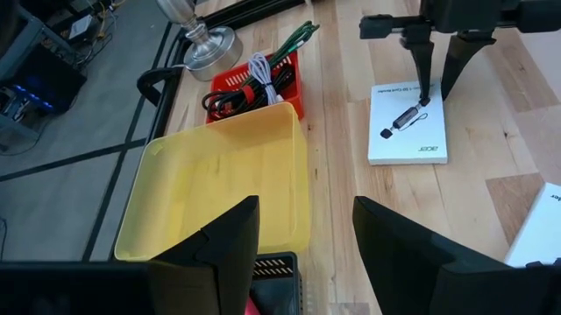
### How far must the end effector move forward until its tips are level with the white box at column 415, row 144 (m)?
About 0.214 metres, forward only.

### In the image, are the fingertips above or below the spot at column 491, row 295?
The fingertips appear above the spot at column 491, row 295 in the image.

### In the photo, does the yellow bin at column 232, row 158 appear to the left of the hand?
Yes.

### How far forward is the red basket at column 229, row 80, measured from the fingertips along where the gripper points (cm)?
About 40.8 centimetres.

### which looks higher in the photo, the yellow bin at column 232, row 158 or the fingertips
The yellow bin at column 232, row 158 is higher in the photo.

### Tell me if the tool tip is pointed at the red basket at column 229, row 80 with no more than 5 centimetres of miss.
No.

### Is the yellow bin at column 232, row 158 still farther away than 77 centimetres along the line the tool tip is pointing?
No.

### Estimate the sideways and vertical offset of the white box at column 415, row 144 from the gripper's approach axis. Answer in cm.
Aligning the claw with the white box at column 415, row 144 in the gripper frame takes 14.2 centimetres to the right and 3.8 centimetres down.

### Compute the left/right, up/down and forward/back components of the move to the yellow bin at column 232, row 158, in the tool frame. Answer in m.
Shift 0.090 metres to the left, 0.096 metres down and 0.328 metres forward.

